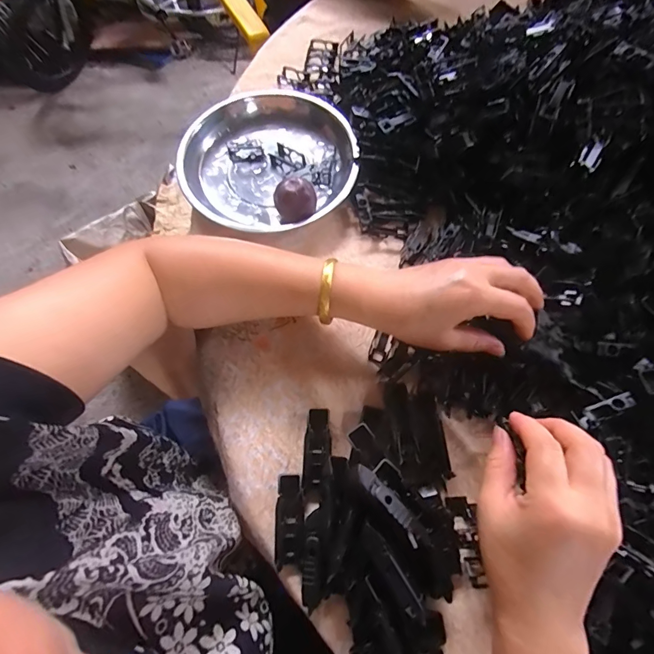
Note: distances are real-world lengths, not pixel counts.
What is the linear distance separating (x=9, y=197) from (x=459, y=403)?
1.569 m

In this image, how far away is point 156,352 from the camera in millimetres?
915

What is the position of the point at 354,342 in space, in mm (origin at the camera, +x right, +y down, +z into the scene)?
(26, 14, 356)

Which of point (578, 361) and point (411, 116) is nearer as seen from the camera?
point (578, 361)

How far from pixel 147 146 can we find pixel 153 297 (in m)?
1.456

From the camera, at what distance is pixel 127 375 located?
106.3 cm

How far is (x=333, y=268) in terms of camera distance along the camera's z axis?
304 millimetres

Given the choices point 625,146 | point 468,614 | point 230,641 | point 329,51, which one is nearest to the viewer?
point 230,641

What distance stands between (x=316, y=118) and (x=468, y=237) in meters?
0.207

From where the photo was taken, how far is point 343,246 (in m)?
0.391

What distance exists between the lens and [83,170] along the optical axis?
137.7 cm

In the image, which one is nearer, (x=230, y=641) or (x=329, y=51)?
(x=230, y=641)

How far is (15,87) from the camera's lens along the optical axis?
4.704ft

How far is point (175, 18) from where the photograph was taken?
1.562 metres

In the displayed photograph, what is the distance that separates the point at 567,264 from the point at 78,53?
194.5 cm

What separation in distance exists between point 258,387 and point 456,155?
0.299 metres

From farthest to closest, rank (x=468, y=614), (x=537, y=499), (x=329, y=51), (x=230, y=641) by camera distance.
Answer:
(x=329, y=51)
(x=468, y=614)
(x=230, y=641)
(x=537, y=499)

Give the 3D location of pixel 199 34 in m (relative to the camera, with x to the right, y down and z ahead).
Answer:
(-0.567, -1.295, 1.667)

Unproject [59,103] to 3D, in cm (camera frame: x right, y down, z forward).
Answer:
(-101.4, -84.5, 142.5)

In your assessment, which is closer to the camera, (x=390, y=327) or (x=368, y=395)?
(x=390, y=327)

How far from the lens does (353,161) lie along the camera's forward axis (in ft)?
1.321

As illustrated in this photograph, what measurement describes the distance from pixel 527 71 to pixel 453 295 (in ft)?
0.851

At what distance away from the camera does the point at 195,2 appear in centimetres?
151.7
